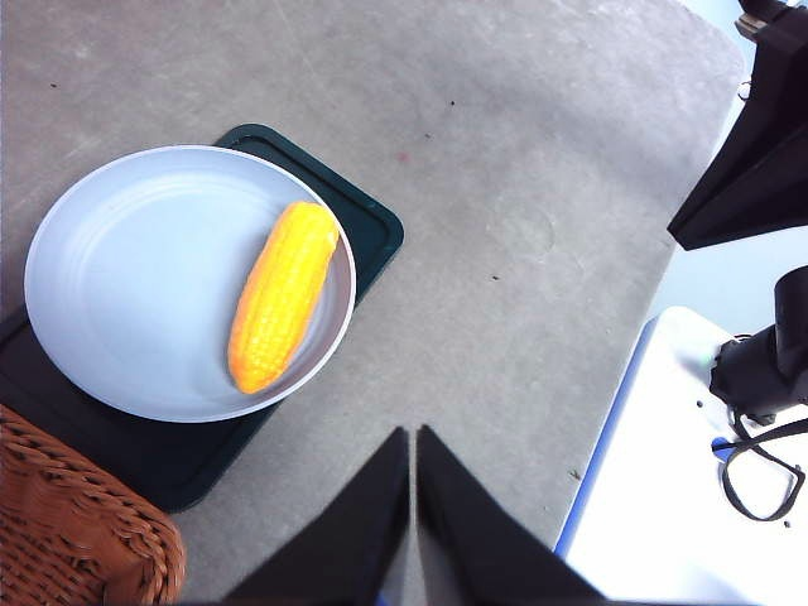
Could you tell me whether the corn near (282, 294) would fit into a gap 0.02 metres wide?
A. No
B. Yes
A.
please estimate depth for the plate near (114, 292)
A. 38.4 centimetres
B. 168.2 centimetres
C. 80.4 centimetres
A.
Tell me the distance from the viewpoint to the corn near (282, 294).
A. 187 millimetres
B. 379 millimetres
B.
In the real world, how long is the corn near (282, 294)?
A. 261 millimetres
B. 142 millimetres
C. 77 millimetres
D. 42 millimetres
B.
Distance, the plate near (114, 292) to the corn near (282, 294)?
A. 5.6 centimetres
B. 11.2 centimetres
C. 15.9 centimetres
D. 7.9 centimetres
B.
